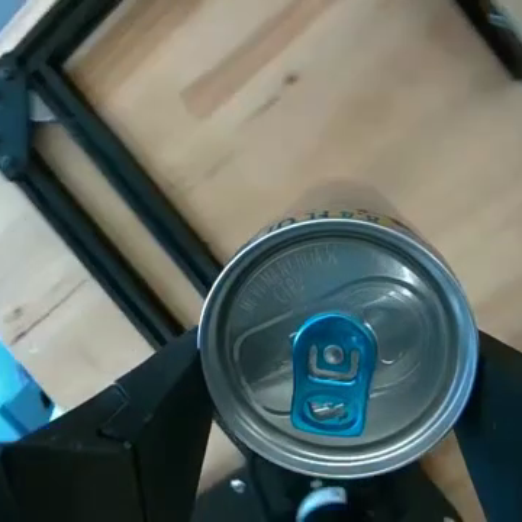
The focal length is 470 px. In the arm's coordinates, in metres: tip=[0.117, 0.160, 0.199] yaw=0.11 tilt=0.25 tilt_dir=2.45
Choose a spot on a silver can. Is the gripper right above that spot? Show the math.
Silver can: pixel (335, 355)
Where the gripper would land: (327, 347)
Gap right in the image ≈ 0.004 m
Gap up in the image ≈ 0.008 m
Image right, in the arm's axes = (cos(yaw), sin(yaw)) = (cos(0.11), sin(0.11)) = (0.994, 0.110)
Image up, in the arm's axes = (-sin(yaw), cos(yaw)) = (-0.110, 0.994)
Move = gap right × image right + gap up × image up = 0.004 × (0.994, 0.110) + 0.008 × (-0.110, 0.994) = (0.003, 0.008) m
New position = tip + move = (0.117, 0.160) + (0.003, 0.008) = (0.120, 0.168) m
Distance to move = √(0.003² + 0.008²) = 0.009 m
Lined up (within 0.02 m)? 0.009 < 0.02, so yes
